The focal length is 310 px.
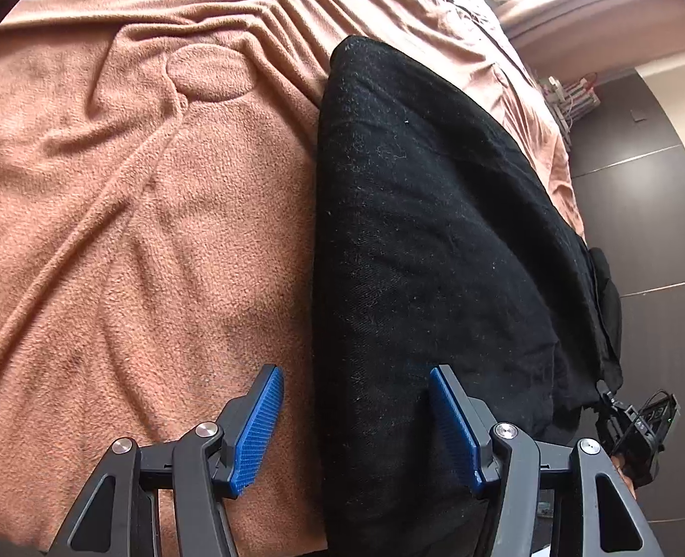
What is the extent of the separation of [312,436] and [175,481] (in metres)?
0.08

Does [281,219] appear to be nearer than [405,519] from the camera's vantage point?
No

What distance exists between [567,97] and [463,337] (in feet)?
5.70

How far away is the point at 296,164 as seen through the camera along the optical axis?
16.1cm

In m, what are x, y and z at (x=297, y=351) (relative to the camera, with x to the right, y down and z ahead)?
(-0.021, 0.034, 0.141)

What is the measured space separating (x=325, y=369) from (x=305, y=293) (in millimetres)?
53

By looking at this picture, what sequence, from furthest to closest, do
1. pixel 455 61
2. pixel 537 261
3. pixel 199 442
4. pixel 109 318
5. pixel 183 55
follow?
1. pixel 455 61
2. pixel 537 261
3. pixel 183 55
4. pixel 109 318
5. pixel 199 442

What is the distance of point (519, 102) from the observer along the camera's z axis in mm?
446

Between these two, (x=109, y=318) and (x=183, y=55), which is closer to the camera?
(x=109, y=318)

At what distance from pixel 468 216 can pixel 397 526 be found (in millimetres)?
162

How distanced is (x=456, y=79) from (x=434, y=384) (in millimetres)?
387

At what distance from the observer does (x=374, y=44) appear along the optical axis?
158 mm

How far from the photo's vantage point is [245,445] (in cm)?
7.4

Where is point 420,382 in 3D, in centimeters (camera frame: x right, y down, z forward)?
(3.1, 4.2, 11.5)

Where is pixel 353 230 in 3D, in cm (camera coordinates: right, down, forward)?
(0.4, -1.9, 11.7)

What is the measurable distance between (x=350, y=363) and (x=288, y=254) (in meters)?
0.07

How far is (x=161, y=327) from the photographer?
108mm

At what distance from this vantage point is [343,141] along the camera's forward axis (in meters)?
0.13

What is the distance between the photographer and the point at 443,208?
0.15 metres

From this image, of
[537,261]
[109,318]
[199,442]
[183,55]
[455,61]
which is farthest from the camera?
[455,61]

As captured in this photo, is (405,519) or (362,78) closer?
(405,519)

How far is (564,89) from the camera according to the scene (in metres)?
1.07

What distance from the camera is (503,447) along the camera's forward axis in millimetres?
64
